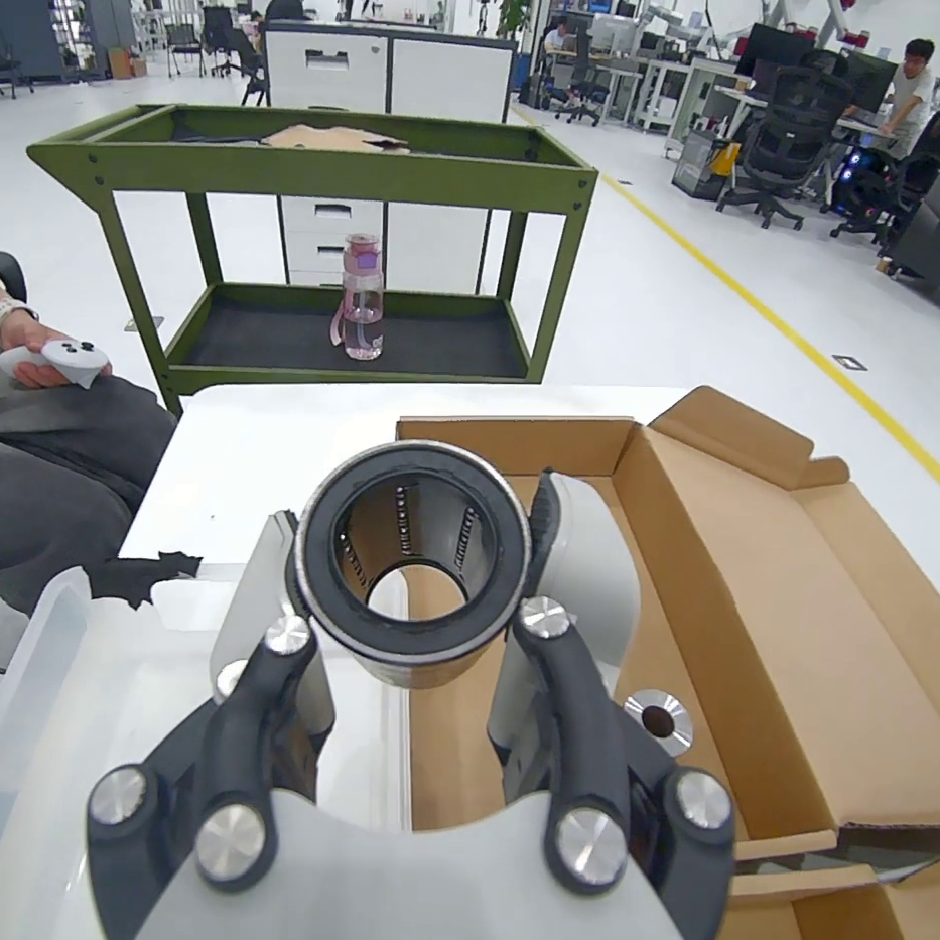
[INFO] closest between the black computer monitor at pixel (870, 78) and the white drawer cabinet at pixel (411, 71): the white drawer cabinet
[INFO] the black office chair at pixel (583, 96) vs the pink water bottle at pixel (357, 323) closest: the pink water bottle
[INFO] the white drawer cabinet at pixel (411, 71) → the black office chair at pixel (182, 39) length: 5.570m
